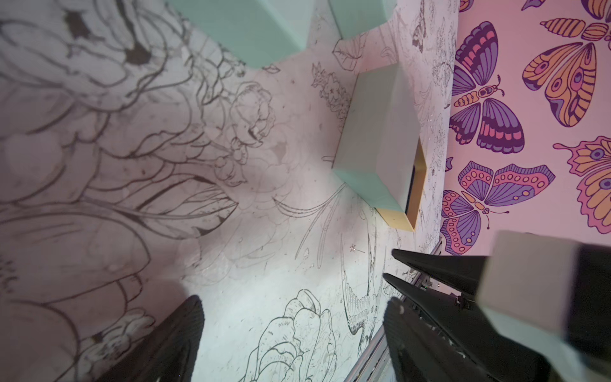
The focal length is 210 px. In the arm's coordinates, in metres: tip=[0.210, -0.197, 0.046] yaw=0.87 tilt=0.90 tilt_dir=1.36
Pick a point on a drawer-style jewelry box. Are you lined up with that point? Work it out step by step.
Drawer-style jewelry box: at (376, 138)
Going straight down, the gripper lands at: (242, 278)
Gap right in the image ≈ 0.099 m
Gap up in the image ≈ 0.078 m
Image right, in the arm's axes = (cos(yaw), sin(yaw)) = (cos(0.87), sin(0.87)) = (0.645, 0.764)
Image up, in the arm's axes = (-sin(yaw), cos(yaw)) = (-0.764, 0.645)
Move = gap right × image right + gap up × image up = 0.099 × (0.645, 0.764) + 0.078 × (-0.764, 0.645) = (0.004, 0.126) m
New position = tip + move = (0.210, -0.197) + (0.004, 0.126) = (0.214, -0.071) m
Length of the move = √(0.004² + 0.126²) = 0.126 m
Lined up (within 0.02 m)? 0.126 ≥ 0.02, so no
